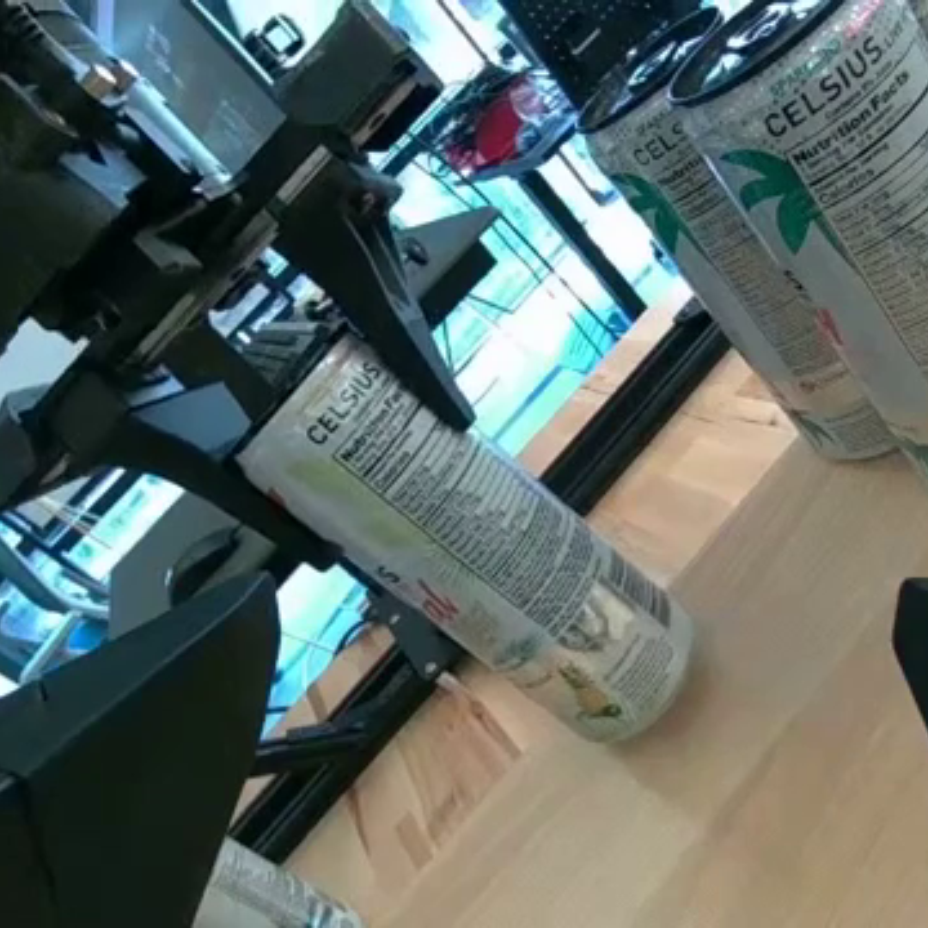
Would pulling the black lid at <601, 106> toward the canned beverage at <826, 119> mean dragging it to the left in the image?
no
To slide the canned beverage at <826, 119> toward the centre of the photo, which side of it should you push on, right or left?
right
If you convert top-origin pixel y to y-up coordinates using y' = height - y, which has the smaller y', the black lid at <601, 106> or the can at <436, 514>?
the can
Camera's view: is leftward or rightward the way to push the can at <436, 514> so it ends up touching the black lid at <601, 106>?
rightward
